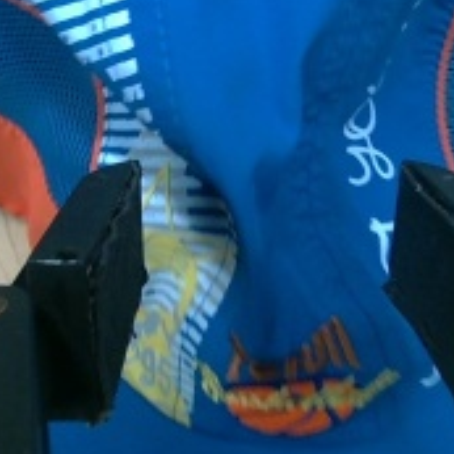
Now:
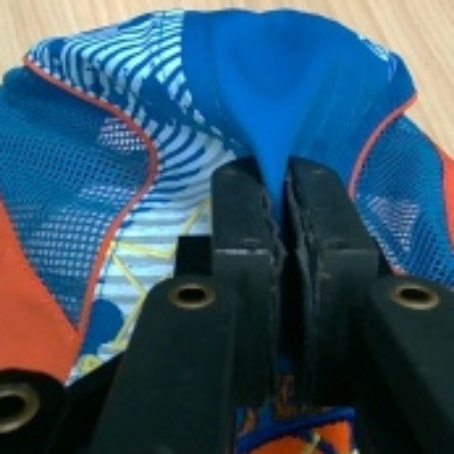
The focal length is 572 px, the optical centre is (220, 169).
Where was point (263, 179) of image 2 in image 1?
moved
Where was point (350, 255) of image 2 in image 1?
on the gripper
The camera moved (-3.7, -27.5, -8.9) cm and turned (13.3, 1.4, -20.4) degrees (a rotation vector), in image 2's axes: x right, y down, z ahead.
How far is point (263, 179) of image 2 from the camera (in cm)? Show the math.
In image 1: it moved, so can't triangulate
Depth by eye ≈ 10.2 cm
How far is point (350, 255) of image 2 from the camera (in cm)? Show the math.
In image 1: it moves with the camera, so can't triangulate
Depth by eye ≈ 7.7 cm
